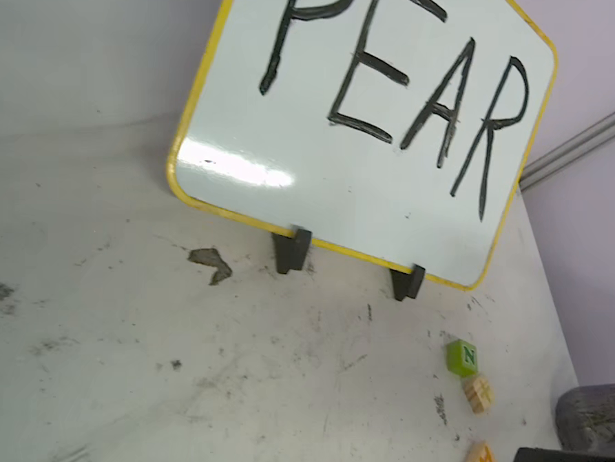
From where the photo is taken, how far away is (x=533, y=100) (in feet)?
1.575

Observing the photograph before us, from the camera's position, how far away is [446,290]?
530 mm

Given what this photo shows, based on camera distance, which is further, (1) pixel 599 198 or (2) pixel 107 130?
(1) pixel 599 198

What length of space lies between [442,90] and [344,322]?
22.2 cm

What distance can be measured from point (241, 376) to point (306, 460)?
75 millimetres

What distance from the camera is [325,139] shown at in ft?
1.267

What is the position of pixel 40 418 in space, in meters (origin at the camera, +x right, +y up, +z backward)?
(-0.129, -0.090, -0.278)

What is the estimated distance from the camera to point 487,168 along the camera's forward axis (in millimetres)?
472

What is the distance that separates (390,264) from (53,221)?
258 millimetres

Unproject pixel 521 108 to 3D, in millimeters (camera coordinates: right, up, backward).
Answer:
(237, 128, -475)

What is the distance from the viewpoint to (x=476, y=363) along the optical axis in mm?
478

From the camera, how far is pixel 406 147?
422mm

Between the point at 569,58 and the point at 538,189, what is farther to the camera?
the point at 538,189

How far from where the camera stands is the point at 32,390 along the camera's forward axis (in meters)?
0.281

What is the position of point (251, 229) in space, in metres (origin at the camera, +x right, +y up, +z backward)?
(-0.040, 0.001, -0.401)

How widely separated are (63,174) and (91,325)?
0.303 feet

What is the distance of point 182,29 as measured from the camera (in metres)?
0.449

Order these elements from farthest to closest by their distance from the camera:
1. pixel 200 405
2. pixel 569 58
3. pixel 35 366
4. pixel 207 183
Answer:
pixel 569 58
pixel 207 183
pixel 200 405
pixel 35 366

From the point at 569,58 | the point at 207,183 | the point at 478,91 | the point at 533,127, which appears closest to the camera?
the point at 207,183

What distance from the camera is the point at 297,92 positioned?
36.7 centimetres

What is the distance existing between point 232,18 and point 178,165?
3.93 inches

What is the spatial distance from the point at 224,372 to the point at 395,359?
0.559ft

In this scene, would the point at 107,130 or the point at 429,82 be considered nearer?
the point at 107,130
